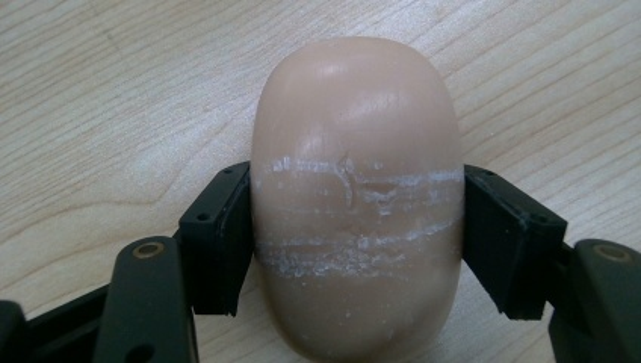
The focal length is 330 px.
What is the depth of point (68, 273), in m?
0.109
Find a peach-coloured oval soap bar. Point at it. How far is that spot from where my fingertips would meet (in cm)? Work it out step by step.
Where the fingertips would meet: pixel (348, 203), depth ≈ 11.4 cm
Peach-coloured oval soap bar: pixel (357, 165), depth ≈ 6.8 cm
Forward = object depth - fingertip depth = 6.8 - 11.4 = -4.6 cm
Right of the fingertips ≈ -0.2 cm
Down from the fingertips ≈ -1.1 cm
Distance = sqrt(forward^2 + right^2 + down^2) = sqrt((-4.6)^2 + (-0.2)^2 + (-1.1)^2) = 4.7 cm
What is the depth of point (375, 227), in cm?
7.0
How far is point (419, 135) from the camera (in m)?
0.071
